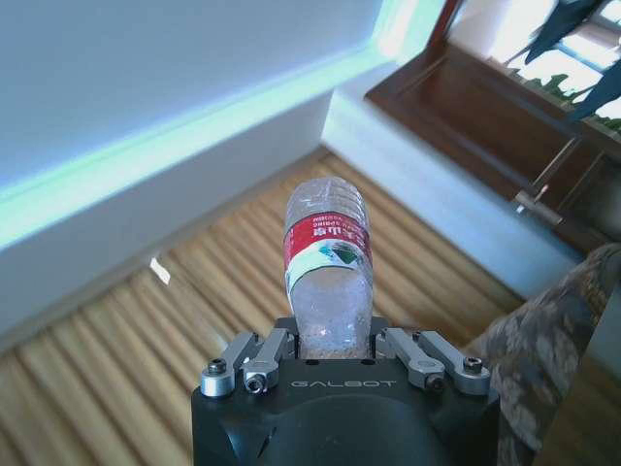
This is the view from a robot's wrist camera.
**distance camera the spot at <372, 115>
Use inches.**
75.2 in.

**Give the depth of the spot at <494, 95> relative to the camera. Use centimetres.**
176.7 cm.

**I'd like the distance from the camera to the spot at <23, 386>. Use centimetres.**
153.9 cm.

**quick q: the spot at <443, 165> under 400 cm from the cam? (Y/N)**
Y.

